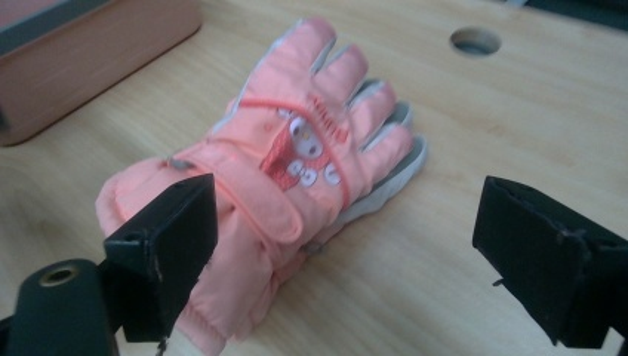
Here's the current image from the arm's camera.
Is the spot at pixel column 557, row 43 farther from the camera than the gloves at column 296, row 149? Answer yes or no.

yes

